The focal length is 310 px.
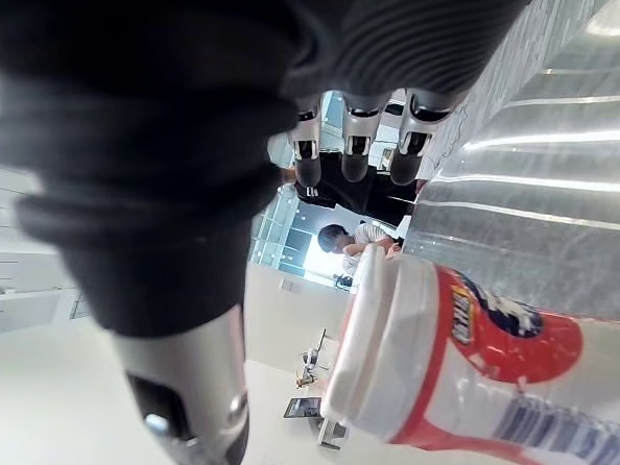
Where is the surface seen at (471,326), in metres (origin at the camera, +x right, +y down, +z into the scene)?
(0.037, 0.022, 0.073)

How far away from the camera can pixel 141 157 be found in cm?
4.5

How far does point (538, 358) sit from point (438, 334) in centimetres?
2.3

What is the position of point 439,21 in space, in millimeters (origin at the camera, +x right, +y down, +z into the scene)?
(27, -44, 70)

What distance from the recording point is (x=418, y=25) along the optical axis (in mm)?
70

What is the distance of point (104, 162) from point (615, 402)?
0.107 meters

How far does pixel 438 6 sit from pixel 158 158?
0.062m

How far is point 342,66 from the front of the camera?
80mm

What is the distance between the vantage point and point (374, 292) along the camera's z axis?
0.262 ft

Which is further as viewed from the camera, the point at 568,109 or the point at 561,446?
the point at 568,109

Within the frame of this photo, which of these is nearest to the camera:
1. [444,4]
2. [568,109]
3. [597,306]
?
[444,4]

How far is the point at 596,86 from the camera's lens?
15.8cm

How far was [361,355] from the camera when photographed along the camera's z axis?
74mm

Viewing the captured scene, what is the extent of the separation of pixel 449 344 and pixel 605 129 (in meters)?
0.140

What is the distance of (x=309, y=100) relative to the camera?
0.119 m

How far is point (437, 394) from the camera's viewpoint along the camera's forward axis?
0.067 meters

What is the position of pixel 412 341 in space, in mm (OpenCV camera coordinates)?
(23, 24, 71)

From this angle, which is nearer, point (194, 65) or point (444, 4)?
point (194, 65)

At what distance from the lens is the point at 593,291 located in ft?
0.396

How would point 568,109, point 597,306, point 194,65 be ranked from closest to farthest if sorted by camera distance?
1. point 194,65
2. point 597,306
3. point 568,109

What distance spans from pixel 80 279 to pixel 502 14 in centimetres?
9.8

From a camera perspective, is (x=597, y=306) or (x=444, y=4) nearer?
(x=444, y=4)

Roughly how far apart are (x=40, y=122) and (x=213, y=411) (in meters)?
0.060
